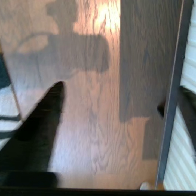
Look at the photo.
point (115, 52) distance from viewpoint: 49 cm
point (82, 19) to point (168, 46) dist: 25 cm
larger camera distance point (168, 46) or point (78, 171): point (78, 171)
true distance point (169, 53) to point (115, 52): 16 cm
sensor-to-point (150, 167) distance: 67 cm
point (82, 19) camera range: 45 cm
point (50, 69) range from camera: 51 cm
